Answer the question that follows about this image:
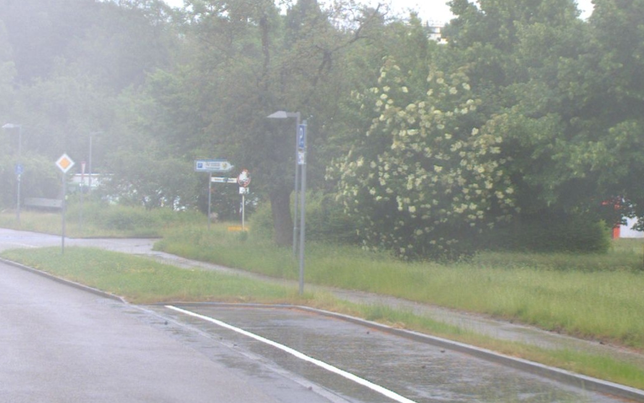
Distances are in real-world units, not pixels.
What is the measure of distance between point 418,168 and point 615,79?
16.7 ft

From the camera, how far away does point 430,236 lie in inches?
2031

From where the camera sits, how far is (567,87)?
169ft

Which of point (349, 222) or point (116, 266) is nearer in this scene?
point (116, 266)

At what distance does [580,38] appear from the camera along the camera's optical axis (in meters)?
52.0

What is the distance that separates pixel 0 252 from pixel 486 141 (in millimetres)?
21338

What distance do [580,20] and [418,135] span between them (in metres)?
12.6

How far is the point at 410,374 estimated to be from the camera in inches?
851

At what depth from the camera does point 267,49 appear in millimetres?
60798

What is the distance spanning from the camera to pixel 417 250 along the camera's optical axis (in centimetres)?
5172

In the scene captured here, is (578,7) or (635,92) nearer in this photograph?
(635,92)

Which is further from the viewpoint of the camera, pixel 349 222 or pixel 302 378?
pixel 349 222

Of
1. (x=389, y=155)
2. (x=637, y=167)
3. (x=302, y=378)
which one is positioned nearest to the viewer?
(x=302, y=378)

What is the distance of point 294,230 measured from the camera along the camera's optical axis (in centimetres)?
6355

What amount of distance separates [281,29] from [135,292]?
19.1 meters

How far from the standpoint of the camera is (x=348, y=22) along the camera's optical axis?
2346 inches

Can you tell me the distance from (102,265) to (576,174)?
38.5 feet

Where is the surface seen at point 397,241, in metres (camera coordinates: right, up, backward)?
(1.84, -0.96, -51.40)

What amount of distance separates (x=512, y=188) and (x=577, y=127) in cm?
207

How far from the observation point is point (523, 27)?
60.1m

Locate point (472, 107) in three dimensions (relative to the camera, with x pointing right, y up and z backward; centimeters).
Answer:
(353, 220, -5004)

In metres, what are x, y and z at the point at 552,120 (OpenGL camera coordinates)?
(5.43, 1.89, -50.03)

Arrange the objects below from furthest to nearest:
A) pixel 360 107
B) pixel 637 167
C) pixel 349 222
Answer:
pixel 349 222, pixel 360 107, pixel 637 167
